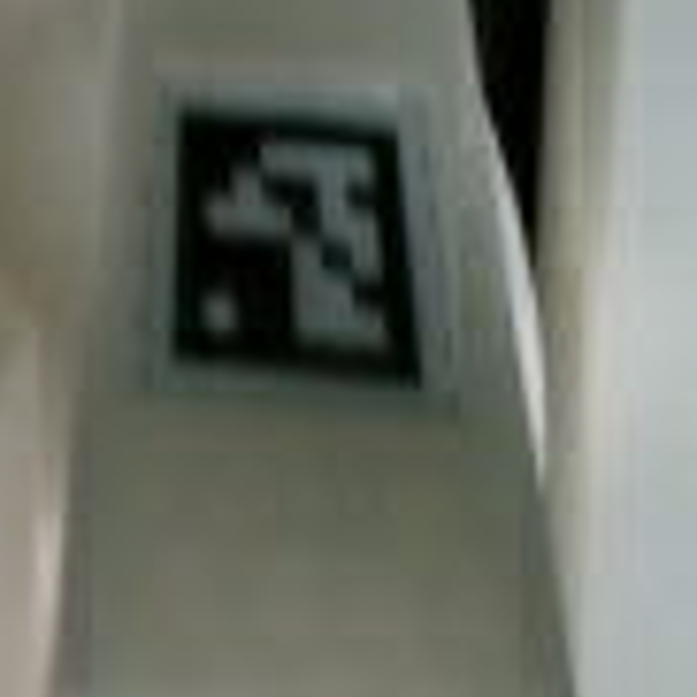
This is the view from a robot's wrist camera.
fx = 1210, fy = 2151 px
1. I'd like the distance from the camera to the surface at (402, 348).
Options: 0.10 m | 0.19 m
0.10 m
2. I'd like the distance from the camera to the surface at (539, 218).
Options: 0.04 m | 0.02 m | 0.09 m | 0.18 m
0.18 m
3. I'd like the distance from the camera to the surface at (394, 340).
Options: 0.23 m | 0.10 m
0.10 m
4. I'd like the distance from the camera to the surface at (225, 409).
Options: 0.10 m | 0.04 m
0.10 m
5. I'd like the distance from the camera to the surface at (509, 409).
Options: 0.10 m | 0.07 m
0.10 m
